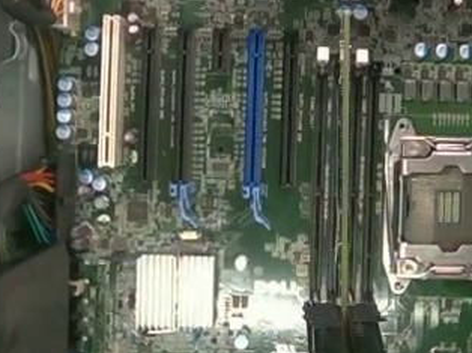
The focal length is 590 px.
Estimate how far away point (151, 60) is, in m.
0.341
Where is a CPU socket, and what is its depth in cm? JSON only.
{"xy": [451, 217], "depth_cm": 34.8}
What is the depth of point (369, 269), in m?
0.347
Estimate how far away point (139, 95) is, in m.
0.345
